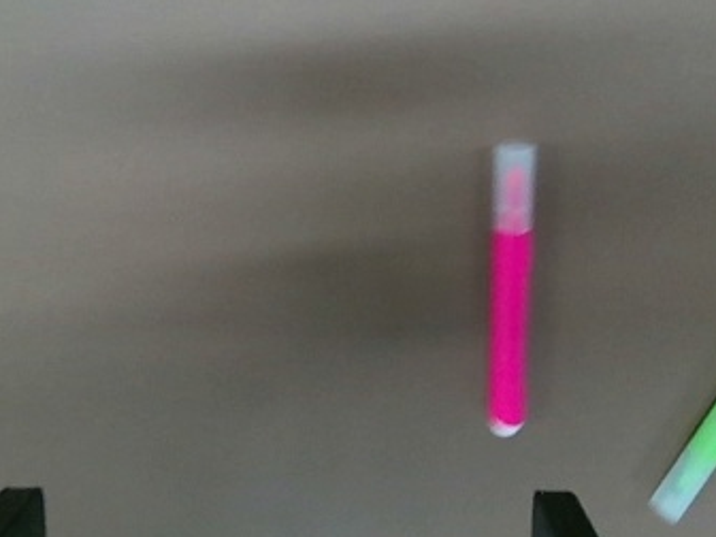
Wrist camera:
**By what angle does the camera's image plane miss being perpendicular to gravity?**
~23°

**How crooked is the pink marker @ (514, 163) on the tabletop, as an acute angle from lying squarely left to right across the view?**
~88°

